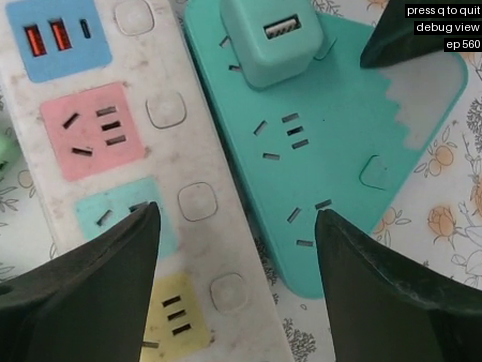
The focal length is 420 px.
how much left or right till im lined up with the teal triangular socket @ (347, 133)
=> Right: 4.9 centimeters
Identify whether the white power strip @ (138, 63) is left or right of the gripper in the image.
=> Left
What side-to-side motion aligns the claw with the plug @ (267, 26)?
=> Right: 1.0 centimeters
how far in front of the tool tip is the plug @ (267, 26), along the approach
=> 4.6 centimeters
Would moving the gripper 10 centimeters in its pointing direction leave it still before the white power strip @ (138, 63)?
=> No
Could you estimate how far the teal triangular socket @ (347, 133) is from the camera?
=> 19.1 centimeters
